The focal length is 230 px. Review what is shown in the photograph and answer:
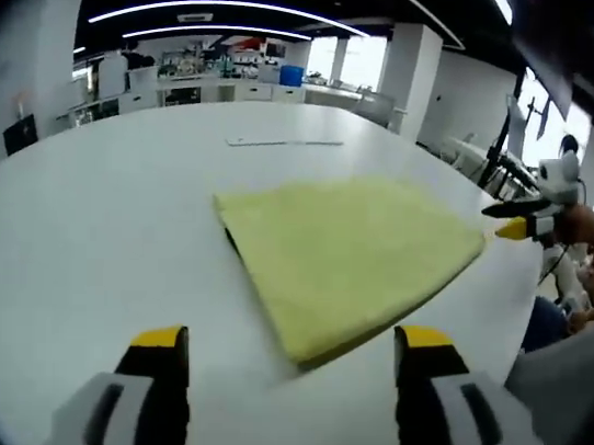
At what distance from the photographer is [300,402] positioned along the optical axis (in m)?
0.120

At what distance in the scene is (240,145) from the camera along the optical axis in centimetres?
46.5

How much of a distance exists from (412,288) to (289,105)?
3.281 feet

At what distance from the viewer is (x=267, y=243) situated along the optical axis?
234 millimetres

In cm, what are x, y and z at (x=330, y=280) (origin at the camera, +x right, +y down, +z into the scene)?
(3.1, 5.3, 21.1)

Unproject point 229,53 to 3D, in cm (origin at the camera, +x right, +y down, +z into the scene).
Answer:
(-172.0, -449.8, 473.4)

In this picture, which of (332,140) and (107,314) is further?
(332,140)

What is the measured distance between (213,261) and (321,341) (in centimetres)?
12.3

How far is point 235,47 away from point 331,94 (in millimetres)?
4178

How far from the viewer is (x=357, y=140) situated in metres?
0.648

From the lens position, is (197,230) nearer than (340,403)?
No

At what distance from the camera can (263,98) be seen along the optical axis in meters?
2.201

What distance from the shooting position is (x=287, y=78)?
7.716 ft

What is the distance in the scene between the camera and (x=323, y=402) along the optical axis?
0.121m

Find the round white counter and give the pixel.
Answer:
(82, 227)

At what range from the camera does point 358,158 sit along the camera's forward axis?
51.3 cm

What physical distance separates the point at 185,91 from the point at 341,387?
17.123ft

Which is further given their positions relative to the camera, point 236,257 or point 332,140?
point 332,140
